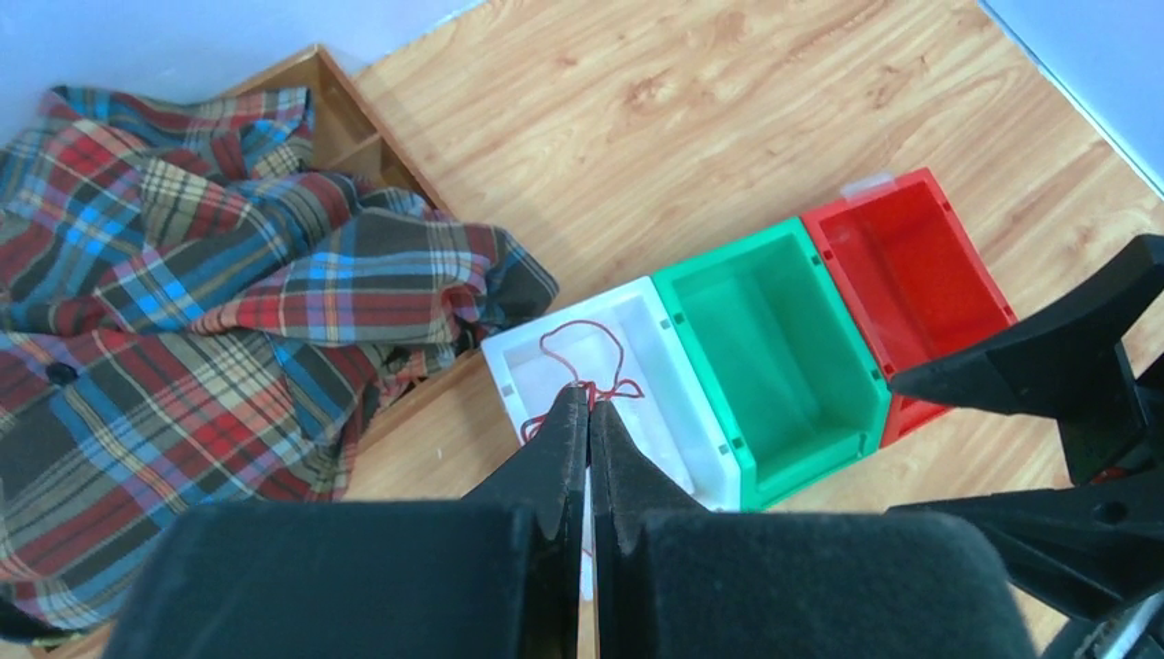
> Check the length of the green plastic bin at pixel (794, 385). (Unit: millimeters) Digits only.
179
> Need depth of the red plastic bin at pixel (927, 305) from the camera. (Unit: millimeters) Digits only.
490
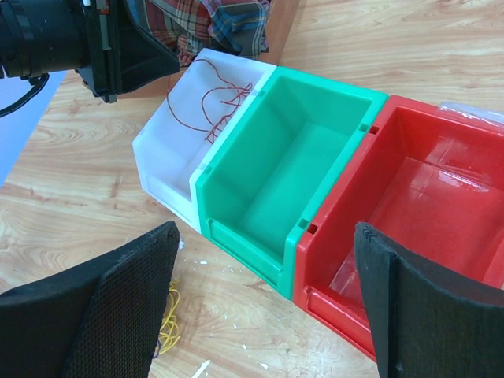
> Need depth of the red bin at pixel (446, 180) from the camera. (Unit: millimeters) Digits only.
296
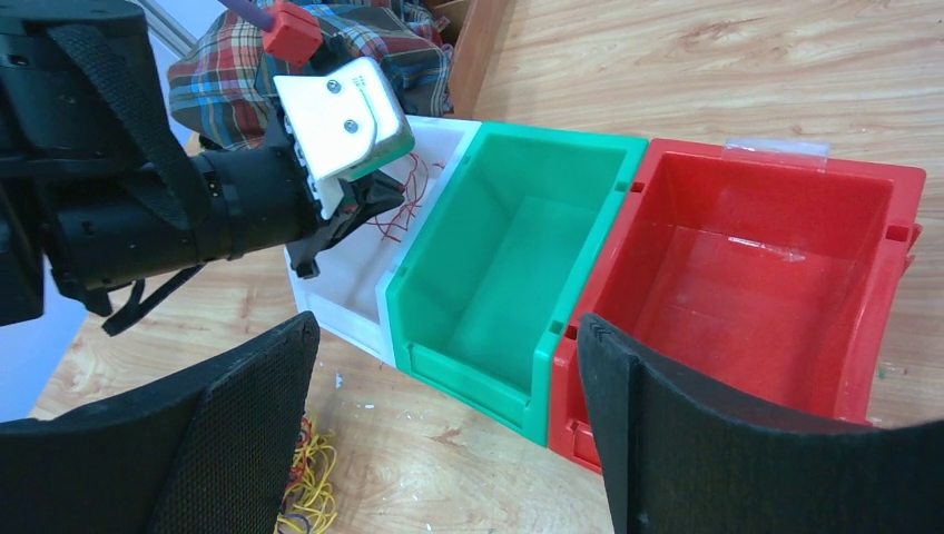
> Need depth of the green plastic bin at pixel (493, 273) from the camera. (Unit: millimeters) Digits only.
372
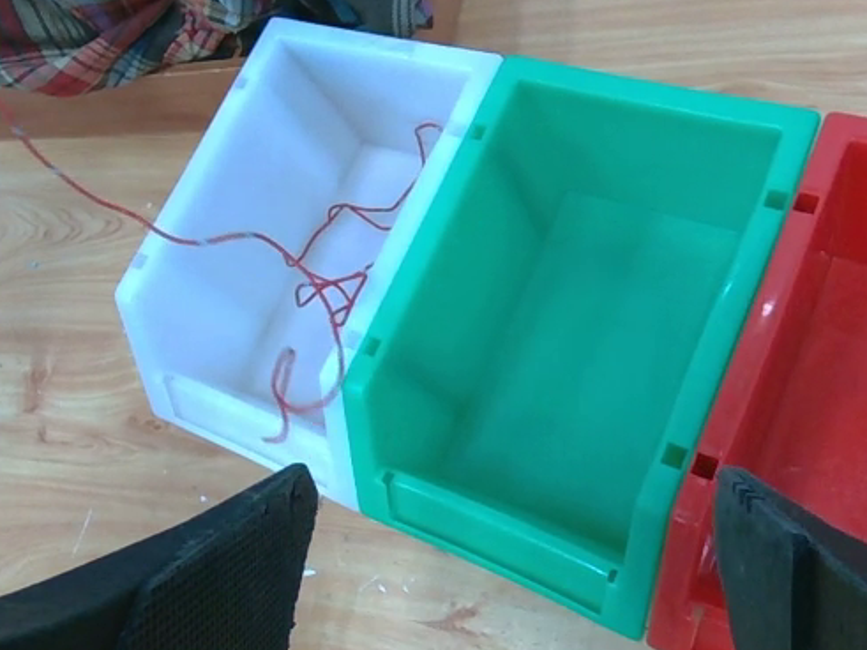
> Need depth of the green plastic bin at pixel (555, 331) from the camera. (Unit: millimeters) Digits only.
333
